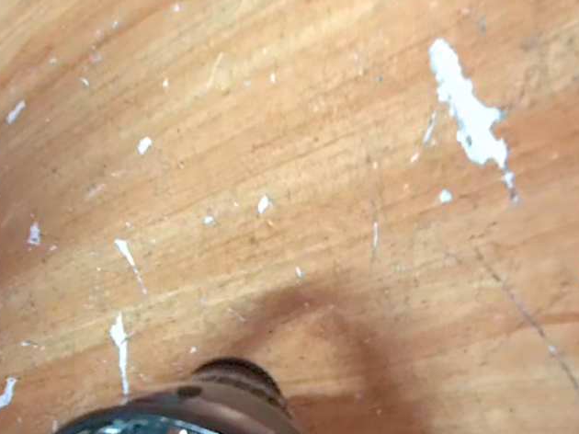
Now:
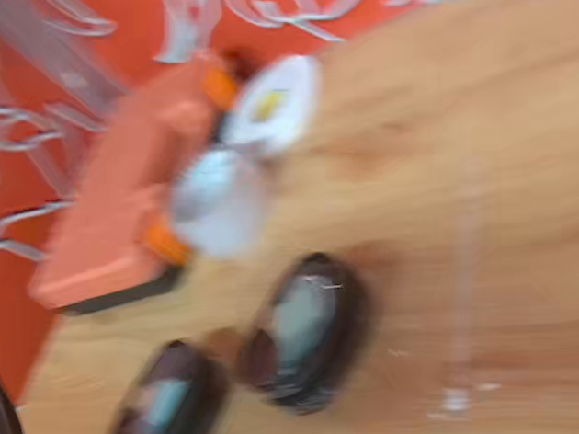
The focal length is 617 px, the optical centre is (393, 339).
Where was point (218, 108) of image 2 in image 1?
out of view
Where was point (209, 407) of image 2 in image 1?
out of view
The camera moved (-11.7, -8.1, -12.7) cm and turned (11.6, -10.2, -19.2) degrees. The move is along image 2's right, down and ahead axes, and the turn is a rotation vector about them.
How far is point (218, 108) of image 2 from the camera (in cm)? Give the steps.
Same point in image 1: out of view, so can't triangulate
Depth by eye ≈ 67.3 cm
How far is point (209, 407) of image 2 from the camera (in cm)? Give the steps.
Same point in image 1: out of view, so can't triangulate
Depth by eye ≈ 47.5 cm
